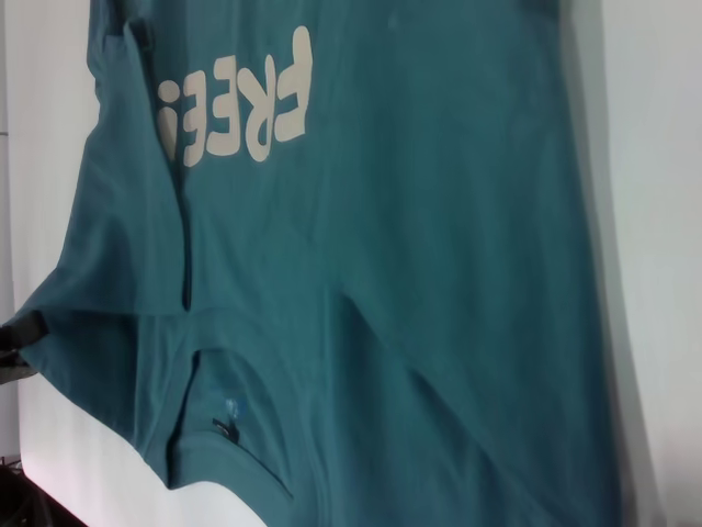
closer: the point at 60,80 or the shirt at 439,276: the shirt at 439,276
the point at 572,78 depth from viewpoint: 208 millimeters
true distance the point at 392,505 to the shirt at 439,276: 94 millimeters
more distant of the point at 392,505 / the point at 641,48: the point at 392,505
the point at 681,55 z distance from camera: 183 millimeters
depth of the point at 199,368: 412 millimeters
